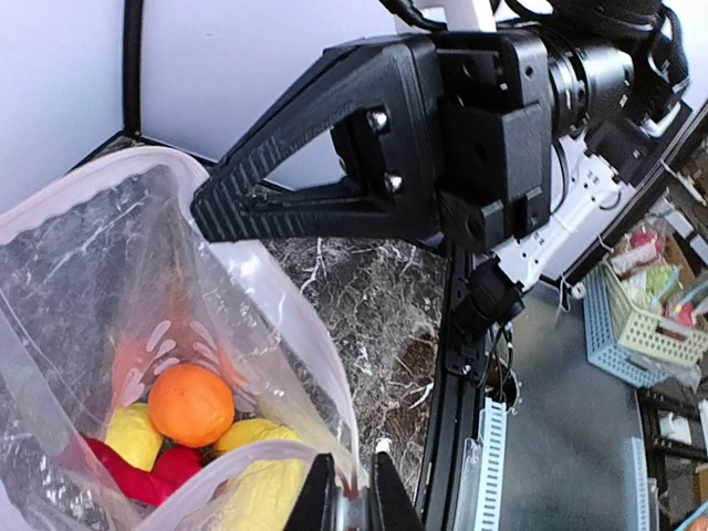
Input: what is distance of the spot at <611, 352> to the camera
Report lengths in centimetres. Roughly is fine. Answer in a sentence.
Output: Measured from the camera, the spot at <611, 352> is 58 cm away.
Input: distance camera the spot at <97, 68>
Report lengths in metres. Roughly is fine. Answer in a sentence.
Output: Along the camera's viewing axis, the spot at <97, 68> is 0.54 m out.
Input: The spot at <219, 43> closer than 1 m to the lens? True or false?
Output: true
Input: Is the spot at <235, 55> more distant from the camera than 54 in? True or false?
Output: false
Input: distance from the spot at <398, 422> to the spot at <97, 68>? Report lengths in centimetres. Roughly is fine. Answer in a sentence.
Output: The real-world distance between the spot at <398, 422> and the spot at <97, 68> is approximately 78 cm.
